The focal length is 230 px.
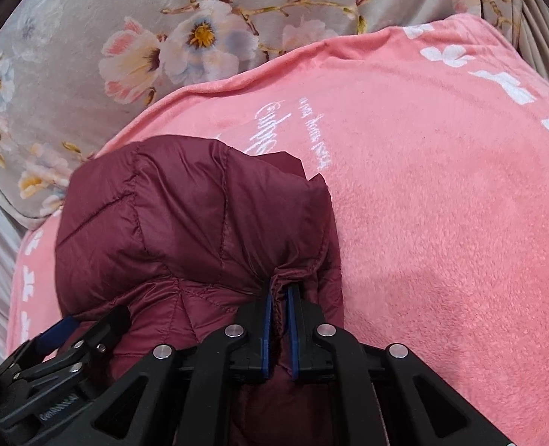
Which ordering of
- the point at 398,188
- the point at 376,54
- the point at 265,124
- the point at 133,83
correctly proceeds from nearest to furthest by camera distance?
the point at 398,188, the point at 265,124, the point at 376,54, the point at 133,83

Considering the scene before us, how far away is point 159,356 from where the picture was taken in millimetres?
62

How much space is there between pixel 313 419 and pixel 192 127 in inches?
18.27

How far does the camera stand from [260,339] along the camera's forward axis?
7.5cm

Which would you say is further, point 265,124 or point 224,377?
point 265,124

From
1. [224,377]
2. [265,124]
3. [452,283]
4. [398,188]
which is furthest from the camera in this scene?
[265,124]

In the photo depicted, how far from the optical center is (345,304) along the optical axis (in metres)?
0.114

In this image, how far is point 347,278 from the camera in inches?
4.85

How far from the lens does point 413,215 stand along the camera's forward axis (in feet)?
0.417

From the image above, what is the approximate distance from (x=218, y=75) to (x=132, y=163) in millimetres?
426

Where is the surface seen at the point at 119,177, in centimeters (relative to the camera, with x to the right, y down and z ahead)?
(-9.0, -2.7, 11.2)

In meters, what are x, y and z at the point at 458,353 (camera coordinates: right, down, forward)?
(0.084, 0.059, 0.069)

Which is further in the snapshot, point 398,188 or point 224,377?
point 398,188

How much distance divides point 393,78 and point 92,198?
359 mm

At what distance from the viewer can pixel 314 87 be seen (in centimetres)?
33.5

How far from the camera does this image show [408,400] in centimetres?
4.2

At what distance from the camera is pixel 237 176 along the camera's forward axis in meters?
0.108

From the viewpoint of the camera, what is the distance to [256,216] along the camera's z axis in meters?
0.106

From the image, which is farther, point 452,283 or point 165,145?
point 165,145

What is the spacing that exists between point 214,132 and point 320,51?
0.915ft

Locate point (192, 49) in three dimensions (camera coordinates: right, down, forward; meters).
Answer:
(-0.171, -0.360, 0.361)

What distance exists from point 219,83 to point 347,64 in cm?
26.5
